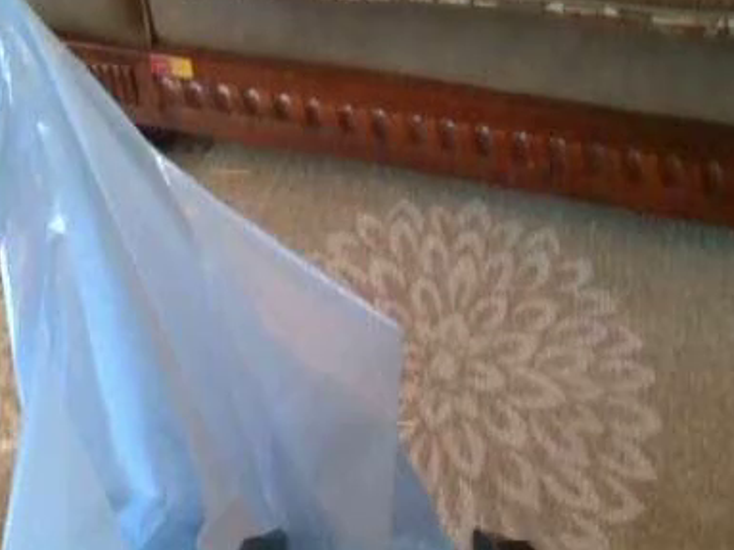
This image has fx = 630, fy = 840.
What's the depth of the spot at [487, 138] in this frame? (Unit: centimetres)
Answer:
70.9 centimetres.
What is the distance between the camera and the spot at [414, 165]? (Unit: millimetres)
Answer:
745 millimetres.
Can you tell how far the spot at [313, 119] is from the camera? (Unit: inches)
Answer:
29.8 inches.
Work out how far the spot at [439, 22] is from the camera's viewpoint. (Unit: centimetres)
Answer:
66.0 centimetres.
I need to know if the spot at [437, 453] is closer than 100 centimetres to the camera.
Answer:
Yep.
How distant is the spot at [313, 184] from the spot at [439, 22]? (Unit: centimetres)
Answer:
28.1 centimetres.
